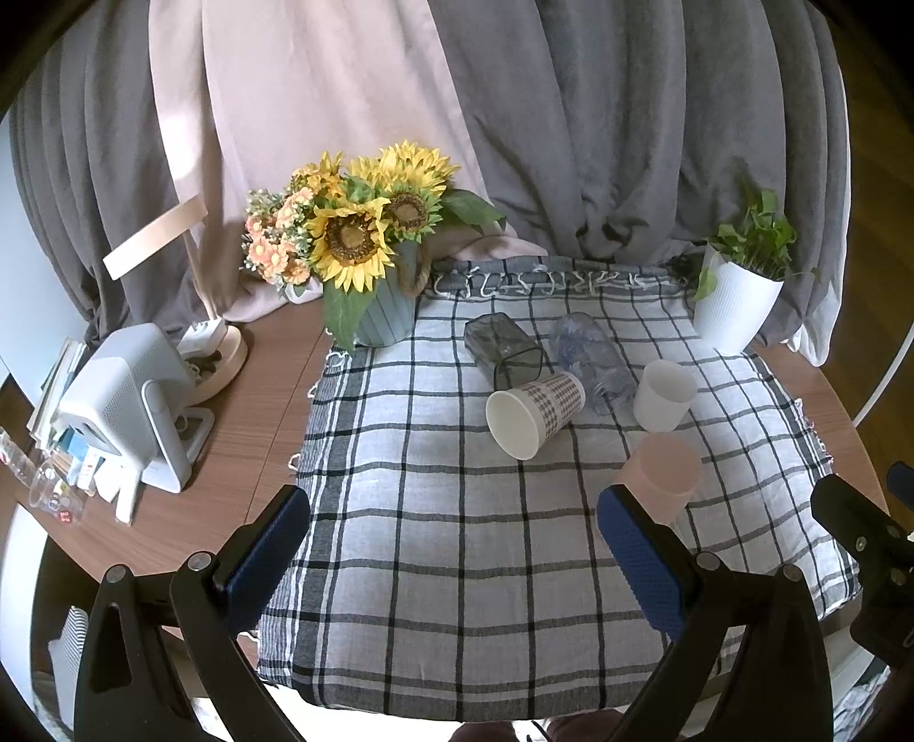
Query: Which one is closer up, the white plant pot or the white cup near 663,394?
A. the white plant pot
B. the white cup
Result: B
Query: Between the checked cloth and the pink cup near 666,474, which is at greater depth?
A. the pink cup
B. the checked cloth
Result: B
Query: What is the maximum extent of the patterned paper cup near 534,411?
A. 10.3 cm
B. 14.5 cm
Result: A
